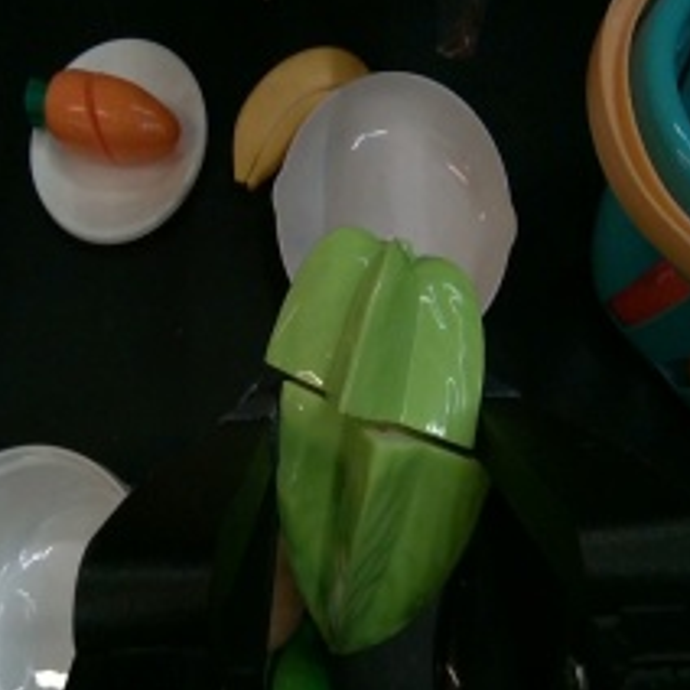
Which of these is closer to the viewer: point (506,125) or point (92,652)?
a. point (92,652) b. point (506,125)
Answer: a. point (92,652)
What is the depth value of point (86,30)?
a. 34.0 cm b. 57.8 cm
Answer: a. 34.0 cm
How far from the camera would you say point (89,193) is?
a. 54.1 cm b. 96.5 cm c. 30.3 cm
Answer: c. 30.3 cm
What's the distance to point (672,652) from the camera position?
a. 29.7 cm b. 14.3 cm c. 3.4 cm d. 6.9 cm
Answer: d. 6.9 cm
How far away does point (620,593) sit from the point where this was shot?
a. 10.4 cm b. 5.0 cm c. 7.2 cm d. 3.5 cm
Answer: c. 7.2 cm
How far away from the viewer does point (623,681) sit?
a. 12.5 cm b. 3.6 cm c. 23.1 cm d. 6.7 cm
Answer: d. 6.7 cm
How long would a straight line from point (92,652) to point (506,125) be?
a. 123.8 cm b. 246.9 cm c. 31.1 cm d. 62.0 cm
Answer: c. 31.1 cm
